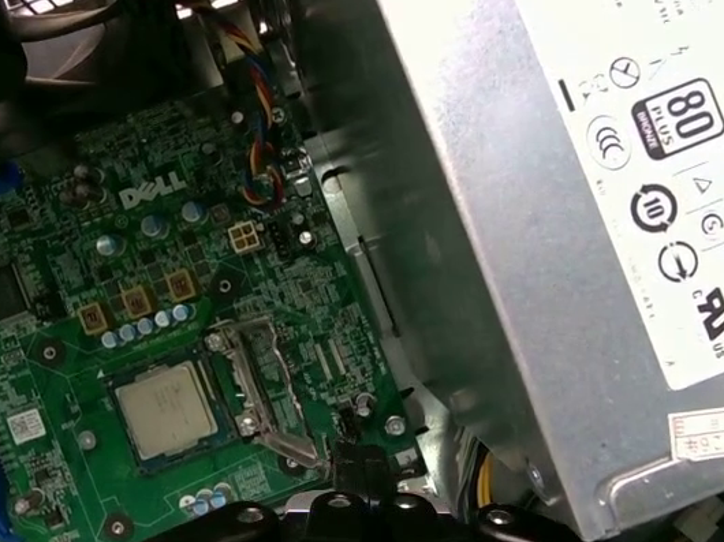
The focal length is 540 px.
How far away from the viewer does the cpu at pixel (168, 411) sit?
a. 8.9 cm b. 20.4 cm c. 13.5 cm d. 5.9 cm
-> b. 20.4 cm
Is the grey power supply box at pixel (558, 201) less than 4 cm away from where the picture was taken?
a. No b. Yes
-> a. No
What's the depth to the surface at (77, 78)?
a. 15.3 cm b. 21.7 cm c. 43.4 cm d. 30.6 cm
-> a. 15.3 cm
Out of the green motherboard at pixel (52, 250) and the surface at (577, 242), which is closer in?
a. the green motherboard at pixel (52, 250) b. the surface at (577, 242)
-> b. the surface at (577, 242)
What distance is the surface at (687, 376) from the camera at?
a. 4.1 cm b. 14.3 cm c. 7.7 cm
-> c. 7.7 cm
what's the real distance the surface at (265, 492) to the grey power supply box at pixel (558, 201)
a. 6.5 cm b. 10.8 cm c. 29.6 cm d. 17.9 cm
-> d. 17.9 cm
